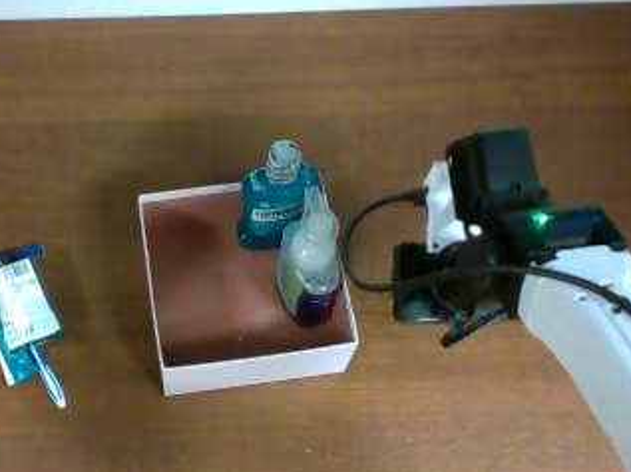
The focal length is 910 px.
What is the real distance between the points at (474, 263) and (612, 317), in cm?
11.9
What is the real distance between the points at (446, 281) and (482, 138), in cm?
12.5
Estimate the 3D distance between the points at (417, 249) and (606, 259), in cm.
21.7
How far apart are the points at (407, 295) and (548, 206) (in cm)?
14.8
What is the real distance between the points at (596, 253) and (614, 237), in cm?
2.2
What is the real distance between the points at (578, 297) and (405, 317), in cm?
22.4
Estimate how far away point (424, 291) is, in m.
0.77
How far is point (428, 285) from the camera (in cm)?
76.7
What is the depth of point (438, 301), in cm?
76.2
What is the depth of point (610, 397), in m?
0.51
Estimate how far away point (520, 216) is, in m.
0.61
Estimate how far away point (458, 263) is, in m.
0.71
